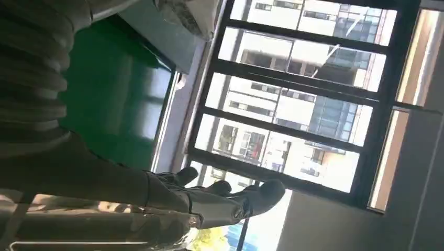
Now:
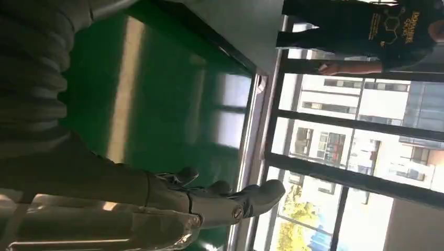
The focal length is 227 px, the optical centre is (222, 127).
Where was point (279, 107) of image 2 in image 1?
[206, 105]
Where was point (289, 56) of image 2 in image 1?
[219, 56]
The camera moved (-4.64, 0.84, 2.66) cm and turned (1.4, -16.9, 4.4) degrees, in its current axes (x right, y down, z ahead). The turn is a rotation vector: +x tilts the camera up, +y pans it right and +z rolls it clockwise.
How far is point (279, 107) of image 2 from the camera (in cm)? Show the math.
Same point in image 1: (206, 105)
Lens distortion: small
Without the rotation = (206, 105) rotated by (-1.4, 16.9, -4.4) degrees = (272, 109)
Parallax in x = 272 − 279 = -7 px, too small to triangulate
Estimated depth ≈ 248.7 cm
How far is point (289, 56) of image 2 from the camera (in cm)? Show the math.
Same point in image 1: (219, 56)
Lens distortion: small
Without the rotation = (219, 56) rotated by (-1.4, 16.9, -4.4) degrees = (282, 57)
Parallax in x = 282 − 289 = -7 px, too small to triangulate
Estimated depth ≈ 242.4 cm
